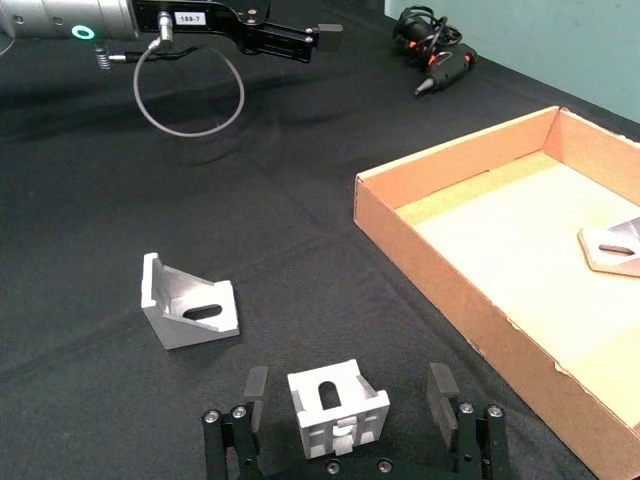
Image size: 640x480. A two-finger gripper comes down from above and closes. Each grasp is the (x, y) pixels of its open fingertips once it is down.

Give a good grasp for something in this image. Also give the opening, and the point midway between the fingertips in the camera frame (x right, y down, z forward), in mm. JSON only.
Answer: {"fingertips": [[147, 348], [212, 276]], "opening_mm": 53, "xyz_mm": [-74, 37, 213]}

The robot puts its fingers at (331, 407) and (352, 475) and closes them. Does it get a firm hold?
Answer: Yes

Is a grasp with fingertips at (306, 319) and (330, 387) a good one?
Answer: No

